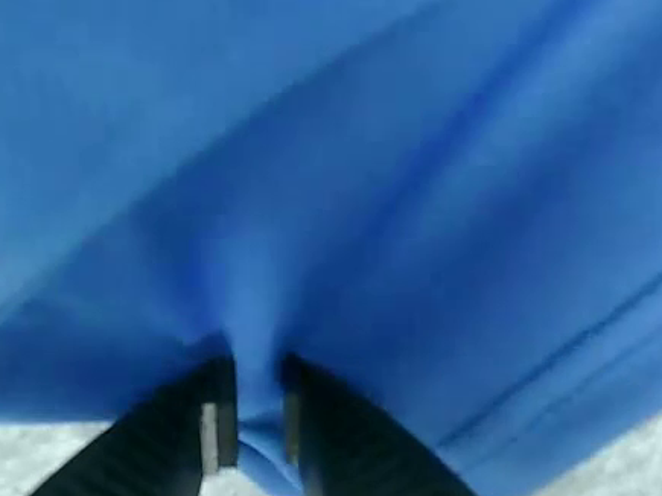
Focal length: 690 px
Question: Work out how far the spot at (x=556, y=359) is from the camera's viewpoint. Give it in millimetres.
Answer: 140 mm.

Question: Work out how far the spot at (x=295, y=270) is from the camera's viewpoint. Give it in millimetres.
Answer: 116 mm.

Question: Work out how far the spot at (x=506, y=101) is from the camera's viewpoint. Give it in millimetres.
Answer: 112 mm.

